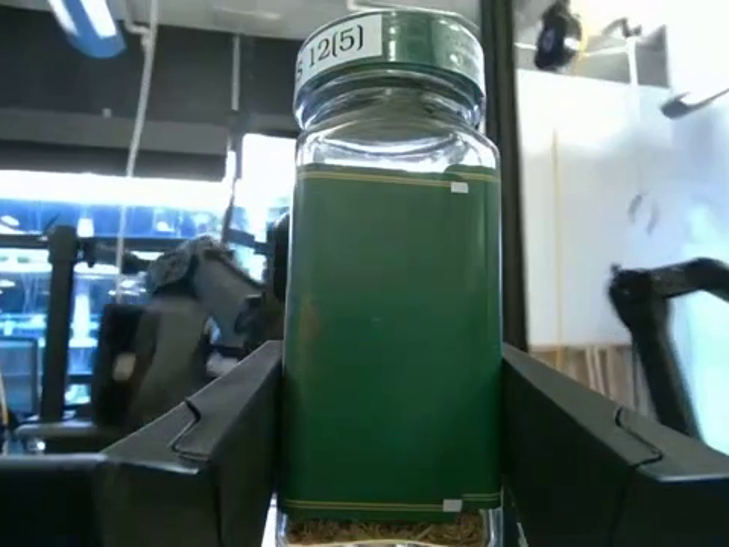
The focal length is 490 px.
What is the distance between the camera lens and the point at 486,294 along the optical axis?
0.094 metres

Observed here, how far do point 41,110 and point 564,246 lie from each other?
11.208 feet

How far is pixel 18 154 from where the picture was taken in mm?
2782

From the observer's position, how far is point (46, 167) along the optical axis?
2.817 meters

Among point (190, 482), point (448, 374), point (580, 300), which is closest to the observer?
point (190, 482)

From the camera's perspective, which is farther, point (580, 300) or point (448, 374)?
point (580, 300)

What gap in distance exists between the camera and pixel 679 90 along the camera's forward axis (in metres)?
3.312

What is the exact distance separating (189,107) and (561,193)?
2528 millimetres

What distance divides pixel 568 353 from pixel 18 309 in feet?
11.565

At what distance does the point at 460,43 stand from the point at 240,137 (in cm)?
317.2

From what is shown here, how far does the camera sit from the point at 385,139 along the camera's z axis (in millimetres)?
97

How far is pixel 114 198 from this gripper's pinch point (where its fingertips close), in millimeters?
3251

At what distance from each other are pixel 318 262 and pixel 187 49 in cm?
345.4

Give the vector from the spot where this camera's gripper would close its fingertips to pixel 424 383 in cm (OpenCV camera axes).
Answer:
(0.7, 0.0, -2.0)

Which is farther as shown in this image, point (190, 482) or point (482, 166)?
point (482, 166)

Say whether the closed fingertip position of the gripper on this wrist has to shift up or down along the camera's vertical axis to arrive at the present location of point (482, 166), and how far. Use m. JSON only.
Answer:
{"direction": "up", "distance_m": 0.041}

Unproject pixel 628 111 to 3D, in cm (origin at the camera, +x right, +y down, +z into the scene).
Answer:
(186.6, -114.8, 357.5)

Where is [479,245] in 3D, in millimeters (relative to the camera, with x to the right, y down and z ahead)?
(22, -5, 94)

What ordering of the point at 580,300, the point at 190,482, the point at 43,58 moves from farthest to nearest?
the point at 580,300
the point at 43,58
the point at 190,482

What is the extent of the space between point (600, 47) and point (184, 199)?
3007mm

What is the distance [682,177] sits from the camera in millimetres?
3328

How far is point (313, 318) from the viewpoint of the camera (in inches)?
3.57

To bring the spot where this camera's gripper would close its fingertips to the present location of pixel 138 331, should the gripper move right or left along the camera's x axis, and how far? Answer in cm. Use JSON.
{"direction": "left", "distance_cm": 10.9}

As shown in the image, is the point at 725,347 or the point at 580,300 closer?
the point at 725,347

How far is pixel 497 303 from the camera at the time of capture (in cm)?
9.6

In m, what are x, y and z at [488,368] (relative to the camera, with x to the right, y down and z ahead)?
(0.023, 0.018, 0.092)

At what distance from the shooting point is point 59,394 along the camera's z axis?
93.3 centimetres
